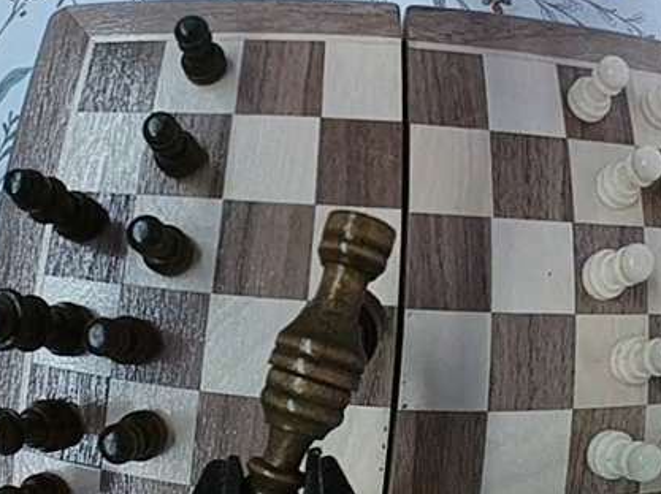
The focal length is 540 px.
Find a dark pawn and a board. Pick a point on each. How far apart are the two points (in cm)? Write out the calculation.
Dark pawn: at (76, 217), depth: about 16.5 cm
Board: at (436, 127), depth: about 17.4 cm
Gap in the image plane: about 12.1 cm
Depth gap = 17.4 - 16.5 = 0.9 cm
Distance = sqrt(gap in the image plane^2 + depth gap^2) = sqrt(12.1^2 + 0.9^2) = 12.1 cm
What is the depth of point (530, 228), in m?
0.16
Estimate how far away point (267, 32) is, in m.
0.19
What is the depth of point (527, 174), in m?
0.17
